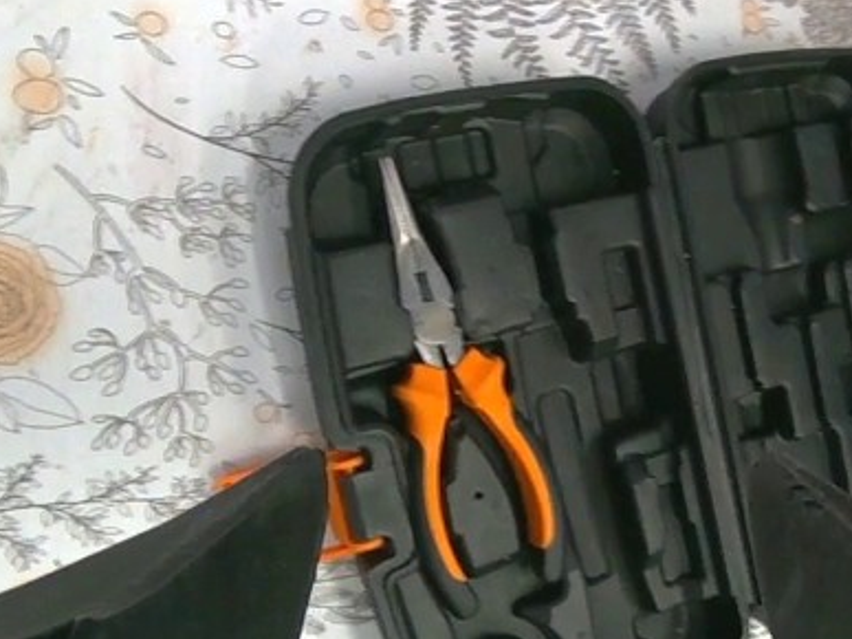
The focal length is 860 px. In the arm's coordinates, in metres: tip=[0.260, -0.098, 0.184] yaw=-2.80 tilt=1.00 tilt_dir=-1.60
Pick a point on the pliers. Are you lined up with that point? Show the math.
Pliers: pixel (454, 366)
Where the gripper would land if lowered straight down: (324, 424)
Error right in the picture ≈ 0.048 m
Error up in the picture ≈ 0.019 m
Picture right, in the arm's axes = (cos(yaw), sin(yaw)) = (cos(-2.80), sin(-2.80)) = (-0.942, -0.335)
Picture up, in the arm's axes = (-sin(yaw), cos(yaw)) = (0.335, -0.942)
Move = error right × picture right + error up × picture up = 0.048 × (-0.942, -0.335) + 0.019 × (0.335, -0.942) = (-0.039, -0.034) m
Target = tip + move = (0.260, -0.098) + (-0.039, -0.034) = (0.221, -0.132) m
Length of the move = √((-0.039)² + (-0.034)²) = 0.052 m
Lined up (within 0.02 m)? 0.052 ≥ 0.02, so no
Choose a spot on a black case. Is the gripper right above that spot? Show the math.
Black case: pixel (674, 272)
Where the gripper would land if lowered straight down: (324, 424)
Error right in the picture ≈ 0.136 m
Error up in the picture ≈ 0.057 m
Picture right, in the arm's axes = (cos(yaw), sin(yaw)) = (cos(-2.80), sin(-2.80)) = (-0.942, -0.335)
Picture up, in the arm's axes = (-sin(yaw), cos(yaw)) = (0.335, -0.942)
Move = error right × picture right + error up × picture up = 0.136 × (-0.942, -0.335) + 0.057 × (0.335, -0.942) = (-0.109, -0.099) m
Target = tip + move = (0.260, -0.098) + (-0.109, -0.099) = (0.151, -0.197) m
Length of the move = √((-0.109)² + (-0.099)²) = 0.147 m
Lined up (within 0.02 m)? 0.147 ≥ 0.02, so no
